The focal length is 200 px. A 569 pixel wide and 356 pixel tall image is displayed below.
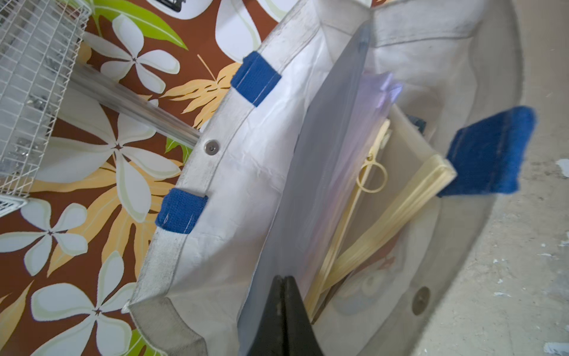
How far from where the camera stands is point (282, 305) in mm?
75

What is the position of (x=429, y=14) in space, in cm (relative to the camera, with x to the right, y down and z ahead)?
(8.6, -8.9, 11.7)

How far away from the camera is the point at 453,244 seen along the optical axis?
94 millimetres

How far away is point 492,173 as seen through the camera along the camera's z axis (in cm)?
8.7

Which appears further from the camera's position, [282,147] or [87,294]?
[87,294]

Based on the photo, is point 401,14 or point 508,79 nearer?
point 508,79

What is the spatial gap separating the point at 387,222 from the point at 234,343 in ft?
0.508

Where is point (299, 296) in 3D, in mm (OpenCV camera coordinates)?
(7, 45, 80)

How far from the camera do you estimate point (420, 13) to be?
11.9 cm

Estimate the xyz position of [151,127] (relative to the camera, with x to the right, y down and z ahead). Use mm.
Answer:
(-318, -111, 483)

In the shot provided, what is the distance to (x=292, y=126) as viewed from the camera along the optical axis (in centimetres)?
23.8

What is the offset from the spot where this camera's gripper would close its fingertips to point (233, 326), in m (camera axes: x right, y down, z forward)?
(-0.046, 0.079, 0.088)

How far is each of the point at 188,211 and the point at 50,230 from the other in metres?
0.259

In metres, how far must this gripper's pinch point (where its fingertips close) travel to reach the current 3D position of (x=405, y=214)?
0.086

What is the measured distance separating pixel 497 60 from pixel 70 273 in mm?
491

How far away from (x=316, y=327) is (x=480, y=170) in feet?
0.503

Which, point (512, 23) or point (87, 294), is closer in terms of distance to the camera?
point (512, 23)

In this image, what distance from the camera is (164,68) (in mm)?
402

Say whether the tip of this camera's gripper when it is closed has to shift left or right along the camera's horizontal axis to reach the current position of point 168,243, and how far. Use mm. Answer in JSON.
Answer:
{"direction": "left", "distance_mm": 109}

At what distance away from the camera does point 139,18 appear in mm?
323

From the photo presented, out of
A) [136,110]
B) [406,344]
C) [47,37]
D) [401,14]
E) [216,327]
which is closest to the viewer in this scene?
[406,344]

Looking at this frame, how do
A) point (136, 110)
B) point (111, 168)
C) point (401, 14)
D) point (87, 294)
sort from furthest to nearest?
1. point (136, 110)
2. point (111, 168)
3. point (87, 294)
4. point (401, 14)

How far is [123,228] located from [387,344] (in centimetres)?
43.4

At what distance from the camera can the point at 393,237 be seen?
0.453 ft

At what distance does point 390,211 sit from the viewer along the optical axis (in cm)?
13.3

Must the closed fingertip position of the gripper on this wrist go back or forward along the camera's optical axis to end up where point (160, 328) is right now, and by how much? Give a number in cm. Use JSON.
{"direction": "forward", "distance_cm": 6.3}

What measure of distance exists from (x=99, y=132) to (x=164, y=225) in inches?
13.27
